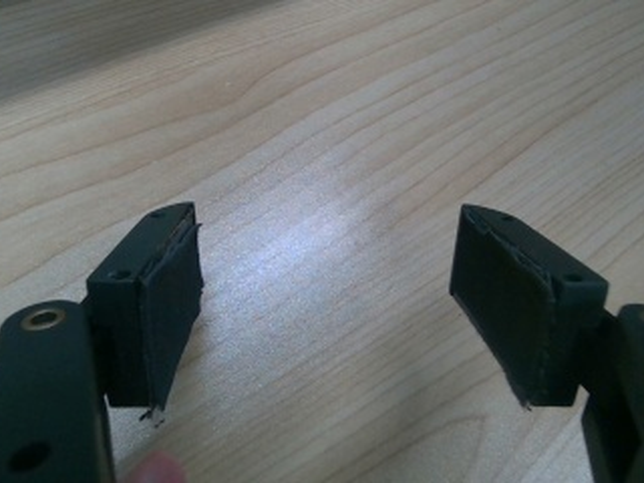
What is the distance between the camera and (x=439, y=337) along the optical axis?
126 mm

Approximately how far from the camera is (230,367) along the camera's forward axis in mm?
112

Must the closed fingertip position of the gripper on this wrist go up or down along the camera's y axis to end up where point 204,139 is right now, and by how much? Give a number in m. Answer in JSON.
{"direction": "up", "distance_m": 0.028}

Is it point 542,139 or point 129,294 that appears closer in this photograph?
point 129,294

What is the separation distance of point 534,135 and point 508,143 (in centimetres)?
1.3

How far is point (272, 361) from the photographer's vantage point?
4.50 inches

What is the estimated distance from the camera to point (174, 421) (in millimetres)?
104

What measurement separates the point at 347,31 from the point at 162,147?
0.088 meters

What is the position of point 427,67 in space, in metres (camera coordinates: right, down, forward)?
(0.041, -0.068, 0.171)

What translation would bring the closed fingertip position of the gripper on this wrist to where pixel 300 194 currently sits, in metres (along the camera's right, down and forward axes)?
(-0.006, -0.010, 0.029)

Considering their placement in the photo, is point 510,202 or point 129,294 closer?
point 129,294

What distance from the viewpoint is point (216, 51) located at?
0.507 feet

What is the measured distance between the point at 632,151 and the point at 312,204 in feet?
0.428

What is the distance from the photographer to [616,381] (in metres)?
0.066

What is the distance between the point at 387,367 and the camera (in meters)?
0.120

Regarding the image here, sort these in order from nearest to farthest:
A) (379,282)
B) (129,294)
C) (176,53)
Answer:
(129,294)
(379,282)
(176,53)

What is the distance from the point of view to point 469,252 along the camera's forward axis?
3.86 inches

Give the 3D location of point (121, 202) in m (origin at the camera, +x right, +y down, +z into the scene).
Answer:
(-0.058, -0.011, 0.124)

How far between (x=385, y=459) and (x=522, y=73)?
15.6cm

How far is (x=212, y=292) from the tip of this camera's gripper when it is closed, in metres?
0.036

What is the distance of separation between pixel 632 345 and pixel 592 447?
0.058 feet

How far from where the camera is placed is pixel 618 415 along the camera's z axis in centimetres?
6.4

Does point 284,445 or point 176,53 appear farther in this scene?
point 176,53

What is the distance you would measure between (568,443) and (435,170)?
8.9 cm

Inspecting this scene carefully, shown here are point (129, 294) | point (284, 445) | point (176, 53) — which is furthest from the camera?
point (176, 53)

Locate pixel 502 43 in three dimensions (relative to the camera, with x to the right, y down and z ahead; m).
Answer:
(0.075, -0.083, 0.186)

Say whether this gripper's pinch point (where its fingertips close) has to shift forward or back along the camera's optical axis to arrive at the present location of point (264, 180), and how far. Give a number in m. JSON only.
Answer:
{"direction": "forward", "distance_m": 0.029}
